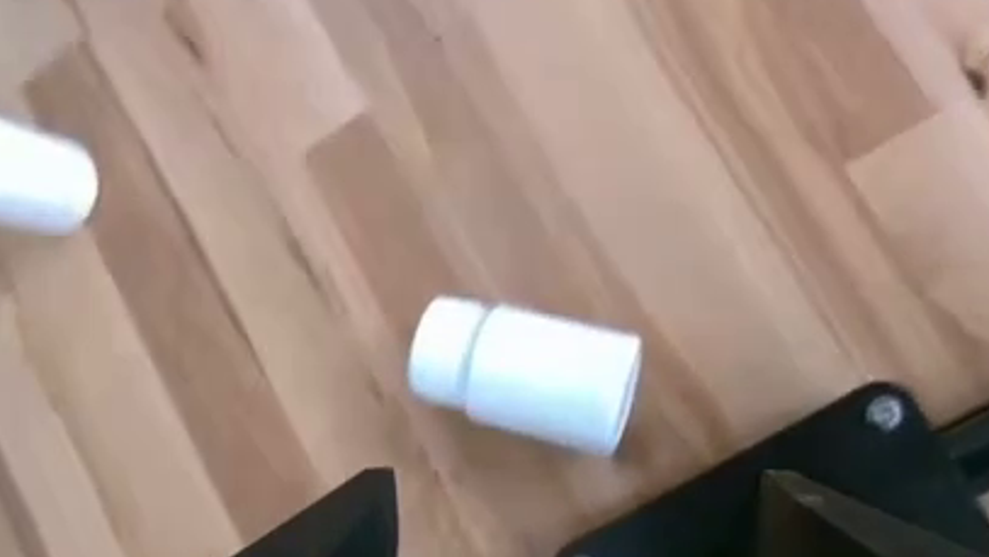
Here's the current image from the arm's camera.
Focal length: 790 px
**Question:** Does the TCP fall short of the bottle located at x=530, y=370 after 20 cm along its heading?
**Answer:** nope

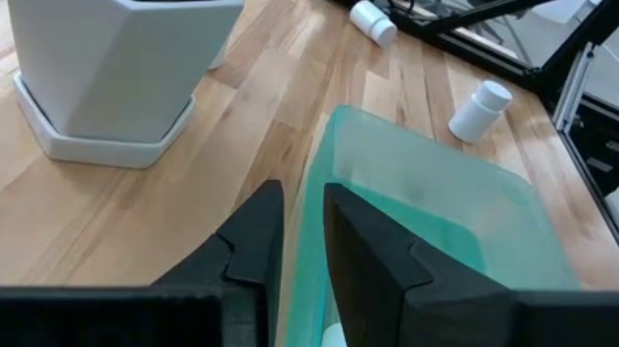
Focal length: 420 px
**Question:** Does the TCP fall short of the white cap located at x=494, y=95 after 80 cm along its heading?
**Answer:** nope

